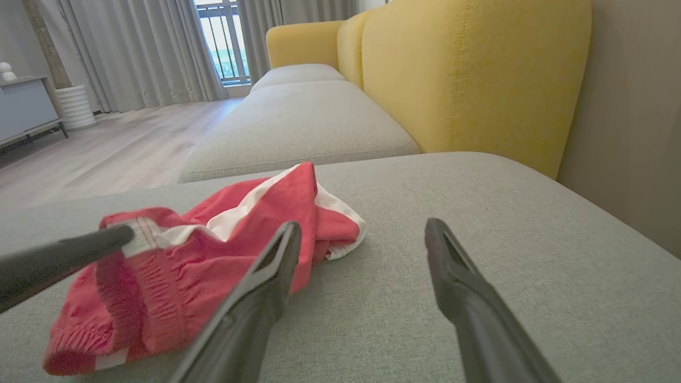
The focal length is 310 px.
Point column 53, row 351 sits 18 cm from the camera.
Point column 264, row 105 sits 107 cm from the camera.
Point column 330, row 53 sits 269 cm from the camera.
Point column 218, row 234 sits 21 cm from the camera.
